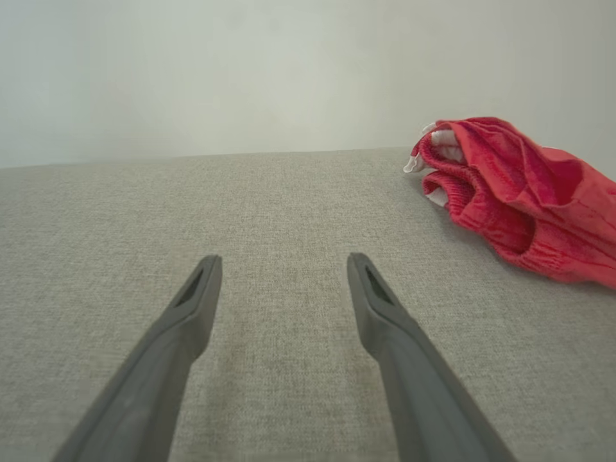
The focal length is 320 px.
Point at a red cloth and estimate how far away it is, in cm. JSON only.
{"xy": [567, 225], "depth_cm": 14.9}
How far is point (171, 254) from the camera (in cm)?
18.5
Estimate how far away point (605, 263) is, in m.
0.153
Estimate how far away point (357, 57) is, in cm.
44.4
